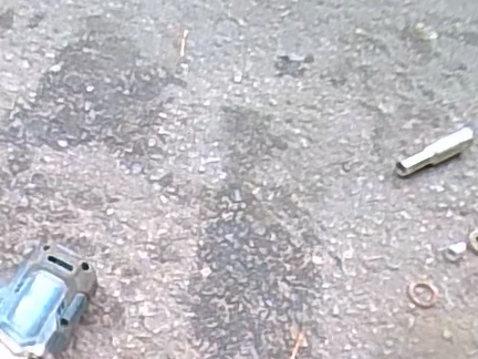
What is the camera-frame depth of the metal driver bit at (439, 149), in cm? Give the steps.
Edge pixels: (397, 174), (474, 133)
True size across the line of sight: about 8.2 cm
Size in pixels = sqrt((474 - 397)^2 + (174 - 133)^2) = 87 px
Focal length: about 660 px
Distance from the camera = focal length * true size / size in pixels = 660 * 8.2 / 87 = 62.2 cm
